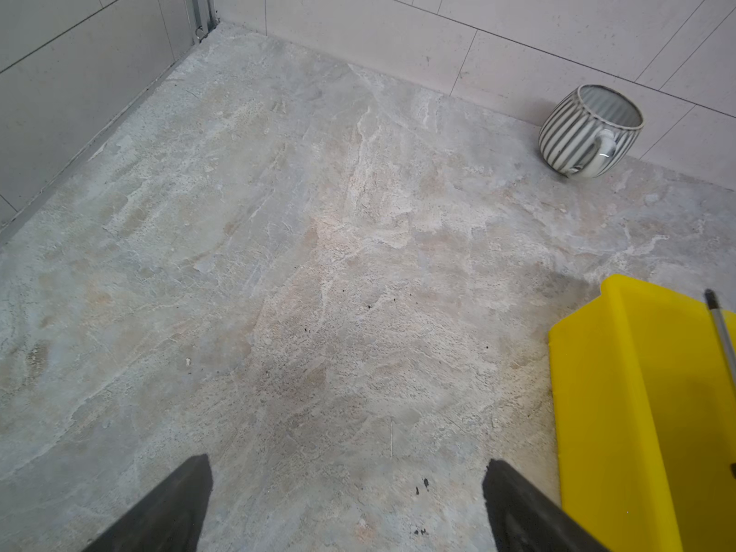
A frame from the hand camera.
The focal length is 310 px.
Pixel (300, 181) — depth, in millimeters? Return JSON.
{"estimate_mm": 320}
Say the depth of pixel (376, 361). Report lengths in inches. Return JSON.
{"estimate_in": 9.4}
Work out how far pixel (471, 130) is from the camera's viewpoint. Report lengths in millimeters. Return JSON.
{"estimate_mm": 436}
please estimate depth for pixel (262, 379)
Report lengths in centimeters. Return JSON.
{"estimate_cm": 21.4}
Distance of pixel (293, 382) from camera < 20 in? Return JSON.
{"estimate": true}
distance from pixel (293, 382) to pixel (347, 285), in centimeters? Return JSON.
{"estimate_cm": 8.9}
